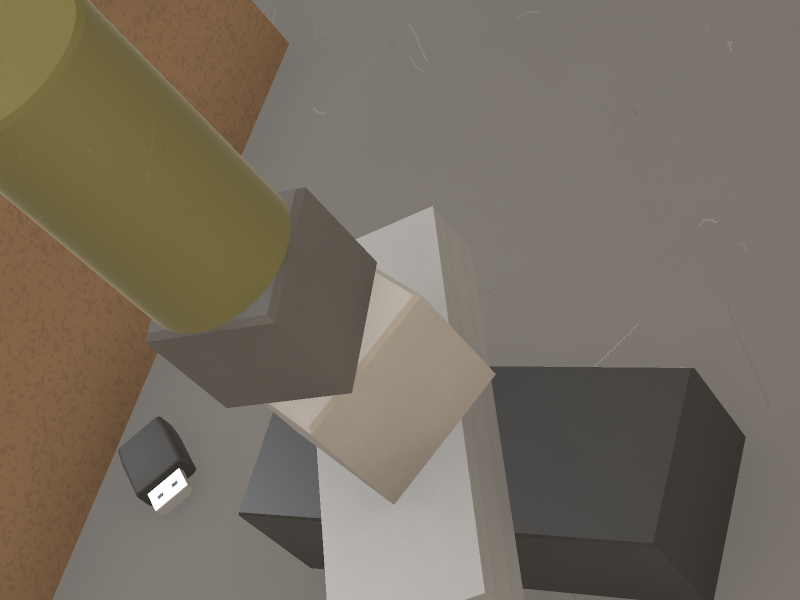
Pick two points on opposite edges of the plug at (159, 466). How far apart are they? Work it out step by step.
Actual size ≈ 2.2 cm
Endpoints: (133, 488), (184, 446)
Apparent size = √((184 - 133)² + (488 - 446)²) = 66 px
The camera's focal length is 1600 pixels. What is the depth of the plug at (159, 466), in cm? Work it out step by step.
Distance = focal length · actual size / apparent size = 1600 · 2.2 / 66 = 53.3 cm
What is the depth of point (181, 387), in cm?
56.3
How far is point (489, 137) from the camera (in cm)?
55.2
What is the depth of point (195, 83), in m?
0.591
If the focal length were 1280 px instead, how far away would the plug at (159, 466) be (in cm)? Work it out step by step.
Distance = focal length · actual size / apparent size = 1280 · 2.2 / 66 = 42.7 cm
